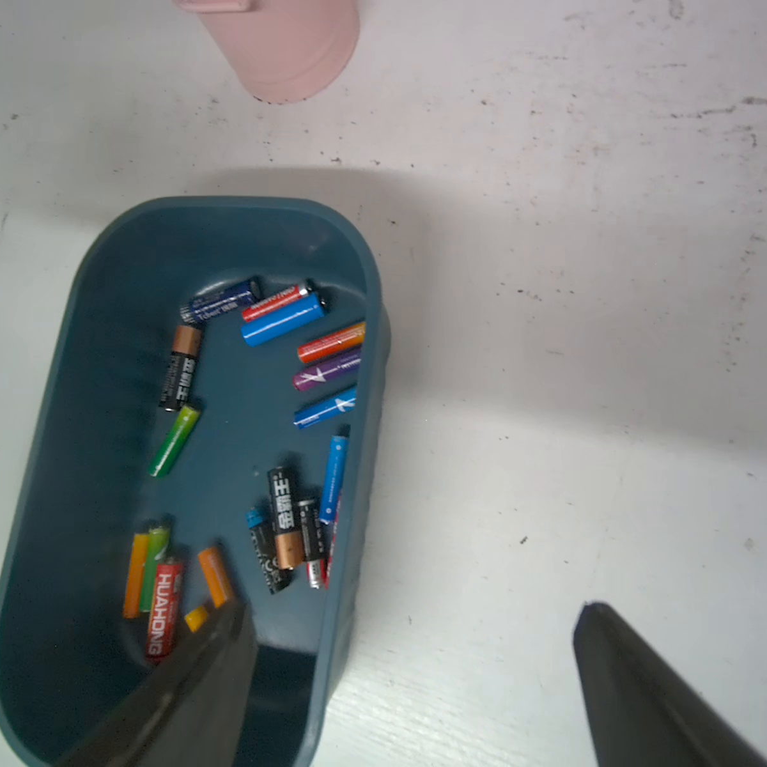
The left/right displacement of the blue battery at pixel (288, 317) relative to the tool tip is 6.7 cm to the left.
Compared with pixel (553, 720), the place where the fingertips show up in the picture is higher.
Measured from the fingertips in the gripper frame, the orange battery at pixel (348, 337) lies 3.2 cm to the left, 0.2 cm up and 16.2 cm forward.
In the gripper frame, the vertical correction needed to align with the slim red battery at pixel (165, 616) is 12.2 cm down.
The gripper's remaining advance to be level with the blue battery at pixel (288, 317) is 17.2 cm.
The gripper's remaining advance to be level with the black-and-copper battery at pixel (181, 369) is 16.7 cm.
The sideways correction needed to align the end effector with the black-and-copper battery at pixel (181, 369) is 13.2 cm to the left.
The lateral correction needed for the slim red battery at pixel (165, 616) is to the left.
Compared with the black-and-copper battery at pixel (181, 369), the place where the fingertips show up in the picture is lower.
